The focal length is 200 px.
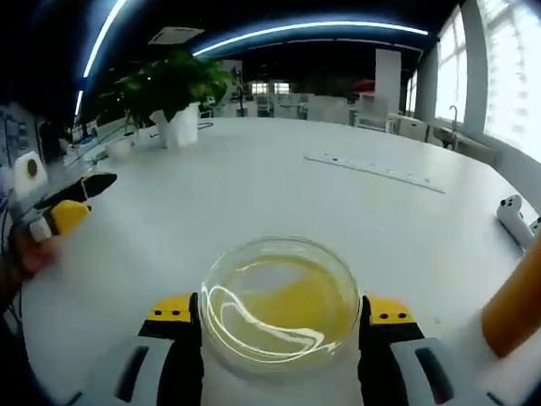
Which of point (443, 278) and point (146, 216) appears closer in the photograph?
point (443, 278)

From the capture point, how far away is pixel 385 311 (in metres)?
0.074

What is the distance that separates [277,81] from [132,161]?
5069mm

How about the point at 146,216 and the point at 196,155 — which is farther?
the point at 196,155

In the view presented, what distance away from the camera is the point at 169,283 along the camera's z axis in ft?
0.458

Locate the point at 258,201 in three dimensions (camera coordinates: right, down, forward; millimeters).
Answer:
(-15, -2, 251)

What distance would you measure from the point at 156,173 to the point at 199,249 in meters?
0.280

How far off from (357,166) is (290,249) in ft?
0.857

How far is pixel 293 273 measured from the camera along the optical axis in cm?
14.9

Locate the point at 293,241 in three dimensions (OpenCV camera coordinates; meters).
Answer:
(0.021, 0.036, 0.182)

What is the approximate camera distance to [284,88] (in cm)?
452.2

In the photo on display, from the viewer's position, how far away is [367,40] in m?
3.127

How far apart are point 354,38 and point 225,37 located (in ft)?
10.012

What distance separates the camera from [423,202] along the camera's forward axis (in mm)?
230

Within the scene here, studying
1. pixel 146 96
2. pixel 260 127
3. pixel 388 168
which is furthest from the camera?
pixel 260 127

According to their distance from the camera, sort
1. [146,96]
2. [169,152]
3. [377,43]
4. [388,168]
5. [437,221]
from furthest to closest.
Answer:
[377,43]
[169,152]
[146,96]
[388,168]
[437,221]

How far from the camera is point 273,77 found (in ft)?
14.630

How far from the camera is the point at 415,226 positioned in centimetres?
18.6

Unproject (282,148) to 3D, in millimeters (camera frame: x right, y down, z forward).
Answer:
(29, -132, 467)

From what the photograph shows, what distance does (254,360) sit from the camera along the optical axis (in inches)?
3.49

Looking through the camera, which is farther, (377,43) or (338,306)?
(377,43)

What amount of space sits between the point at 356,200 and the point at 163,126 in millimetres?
569

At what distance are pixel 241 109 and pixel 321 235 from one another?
4410mm
